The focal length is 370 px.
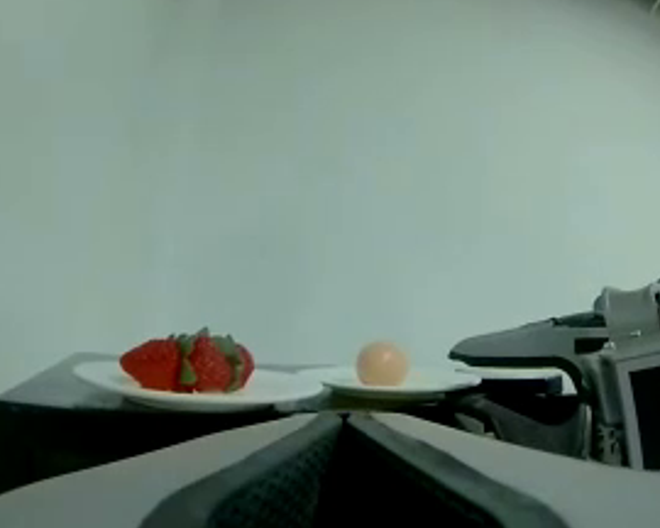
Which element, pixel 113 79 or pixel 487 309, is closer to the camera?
pixel 113 79

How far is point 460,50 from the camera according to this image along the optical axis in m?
1.10

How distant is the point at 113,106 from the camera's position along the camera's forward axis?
30.74 inches

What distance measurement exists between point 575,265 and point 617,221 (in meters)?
0.27

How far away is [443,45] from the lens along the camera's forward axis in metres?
1.10

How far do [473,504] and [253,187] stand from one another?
38.81 inches

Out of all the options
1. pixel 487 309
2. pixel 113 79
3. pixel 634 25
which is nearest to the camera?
pixel 113 79

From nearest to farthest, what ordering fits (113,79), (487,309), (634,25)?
(113,79), (487,309), (634,25)

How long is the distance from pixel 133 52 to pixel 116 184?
359mm

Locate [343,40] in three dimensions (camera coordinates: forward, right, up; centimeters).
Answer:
(107.2, 4.1, 72.9)

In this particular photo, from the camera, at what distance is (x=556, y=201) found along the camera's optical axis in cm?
106.6

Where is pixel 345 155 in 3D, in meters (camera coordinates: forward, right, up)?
(1.021, 0.045, 0.312)

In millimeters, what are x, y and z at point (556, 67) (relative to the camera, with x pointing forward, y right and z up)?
(1134, 853, 732)

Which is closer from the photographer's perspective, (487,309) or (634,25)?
(487,309)

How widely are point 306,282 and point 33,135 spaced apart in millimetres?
697

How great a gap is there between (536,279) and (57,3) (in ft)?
4.50

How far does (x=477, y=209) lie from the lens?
1038mm

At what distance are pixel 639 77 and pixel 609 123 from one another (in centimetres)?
37.9

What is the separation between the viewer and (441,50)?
1.10 m

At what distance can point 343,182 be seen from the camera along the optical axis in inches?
39.81

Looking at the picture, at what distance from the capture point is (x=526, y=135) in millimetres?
1084

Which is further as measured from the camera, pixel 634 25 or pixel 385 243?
pixel 634 25

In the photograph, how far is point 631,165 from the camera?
1.11 metres
